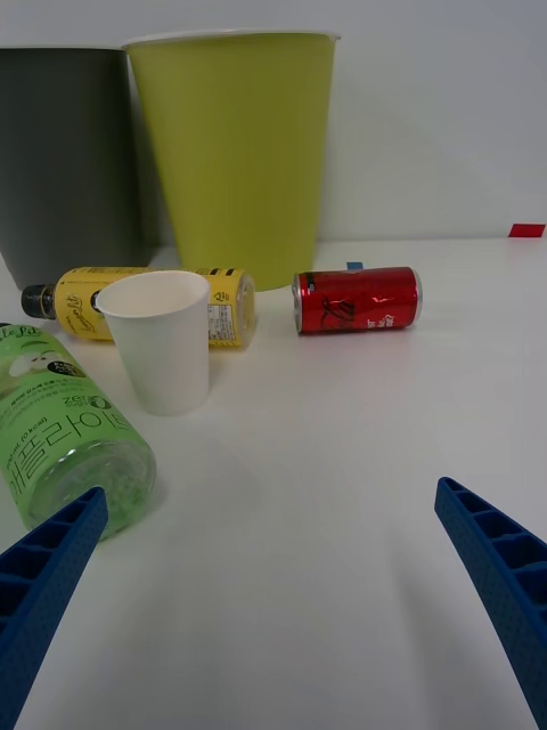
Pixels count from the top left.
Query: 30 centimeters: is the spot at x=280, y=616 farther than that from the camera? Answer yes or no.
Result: no
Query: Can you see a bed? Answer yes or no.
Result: no
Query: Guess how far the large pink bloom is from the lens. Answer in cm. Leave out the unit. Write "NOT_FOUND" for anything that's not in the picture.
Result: NOT_FOUND
